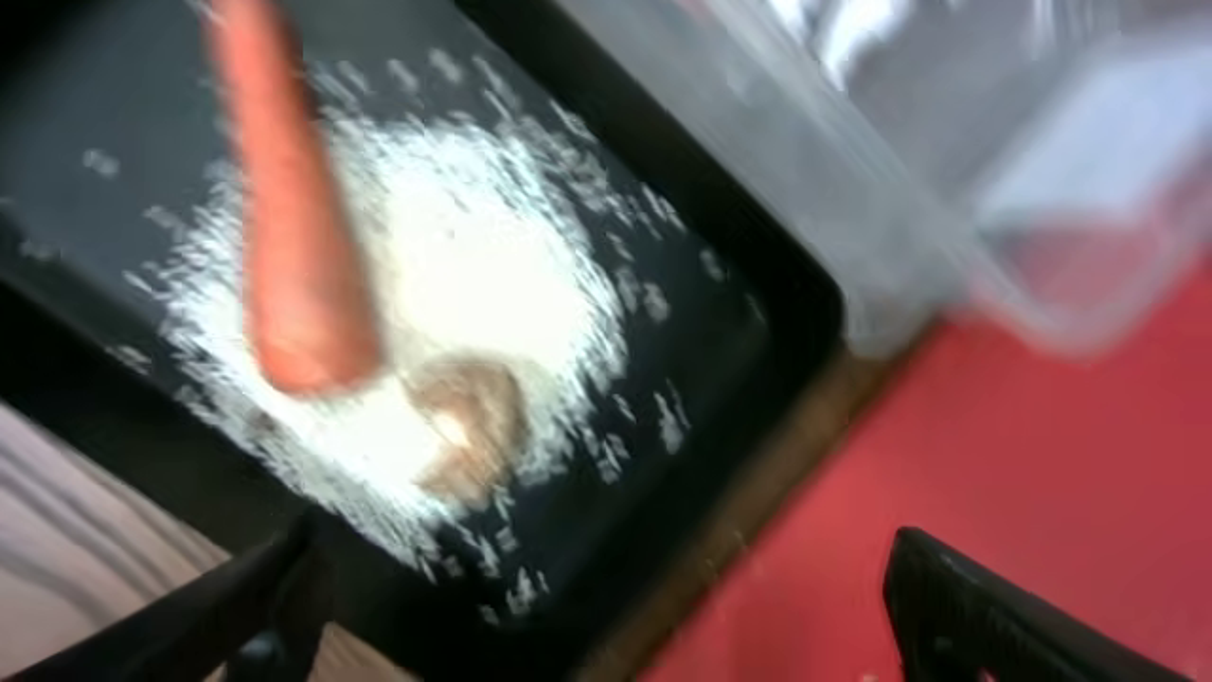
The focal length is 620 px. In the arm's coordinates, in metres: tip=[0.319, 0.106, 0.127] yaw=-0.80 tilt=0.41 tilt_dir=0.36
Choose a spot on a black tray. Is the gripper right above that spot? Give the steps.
Black tray: at (103, 65)
Where the gripper would land: (540, 405)
Offset right in the image ≈ -0.139 m
Offset up in the image ≈ 0.113 m
Image right, in the arm's axes = (cos(yaw), sin(yaw)) = (cos(-0.80), sin(-0.80)) = (0.697, -0.717)
Image up, in the arm's axes = (-sin(yaw), cos(yaw)) = (0.717, 0.697)
Move = offset right × image right + offset up × image up = -0.139 × (0.697, -0.717) + 0.113 × (0.717, 0.697) = (-0.016, 0.178) m
New position = tip + move = (0.319, 0.106) + (-0.016, 0.178) = (0.303, 0.284) m
Length of the move = √((-0.016)² + 0.178²) = 0.179 m
Lined up (within 0.02 m)? 0.179 ≥ 0.02, so no
